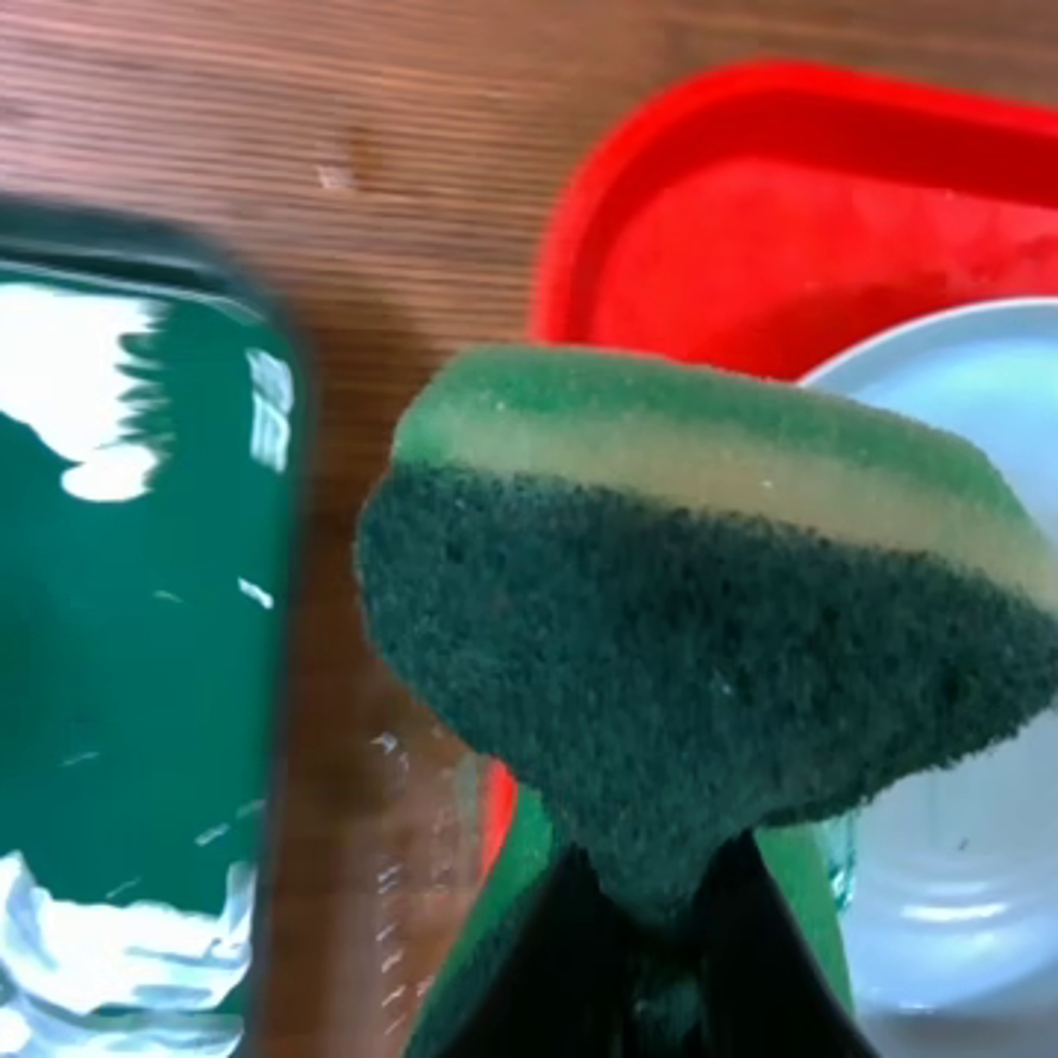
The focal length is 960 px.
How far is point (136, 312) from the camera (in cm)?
17.6
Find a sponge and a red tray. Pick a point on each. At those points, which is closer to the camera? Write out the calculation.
Sponge: pixel (712, 583), depth ≈ 6.9 cm
Red tray: pixel (812, 204), depth ≈ 19.7 cm
Depths: 6.9 < 19.7
Answer: sponge
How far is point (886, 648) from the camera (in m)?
0.071
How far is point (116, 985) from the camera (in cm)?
19.5
